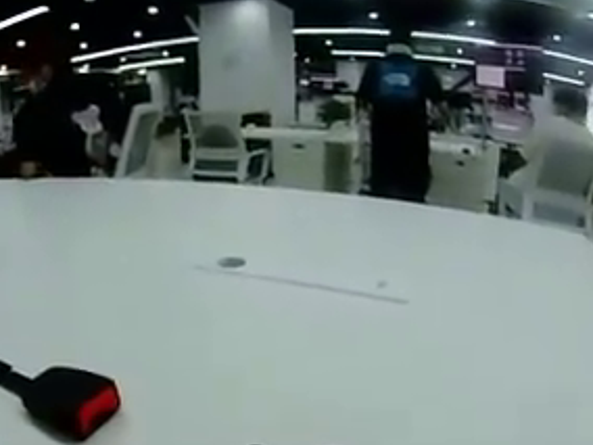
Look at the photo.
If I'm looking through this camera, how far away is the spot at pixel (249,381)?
36.4 centimetres
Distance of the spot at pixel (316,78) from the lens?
560.3 centimetres
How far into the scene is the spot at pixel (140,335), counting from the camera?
42.7 centimetres
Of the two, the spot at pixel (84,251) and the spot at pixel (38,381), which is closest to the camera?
the spot at pixel (38,381)
